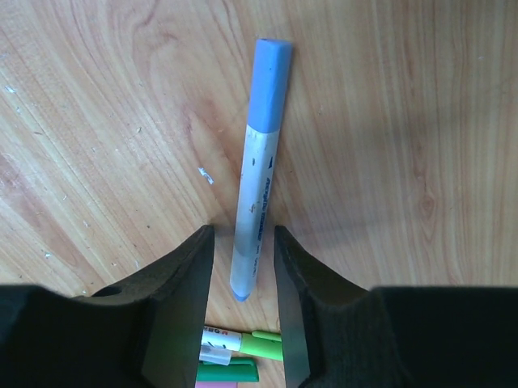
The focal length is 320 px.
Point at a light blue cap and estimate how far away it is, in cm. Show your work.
Position in the image: (270, 73)
Edge pixels: (264, 132), (274, 39)
Size in the image = sqrt((274 - 264)^2 + (132 - 39)^2) = 94 px
Real size ≈ 3.1 cm
Depth = focal length * real size / size in the image = 320 * 3.1 / 94 = 10.6 cm
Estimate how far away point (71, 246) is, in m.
0.159
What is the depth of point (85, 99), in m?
0.120
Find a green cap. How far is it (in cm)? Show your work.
Position in the image: (261, 343)
Edge pixels: (260, 357), (265, 332)
Size in the image = sqrt((265 - 260)^2 + (357 - 332)^2) = 25 px
Real size ≈ 1.4 cm
Depth = focal length * real size / size in the image = 320 * 1.4 / 25 = 17.9 cm
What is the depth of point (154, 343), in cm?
6.4
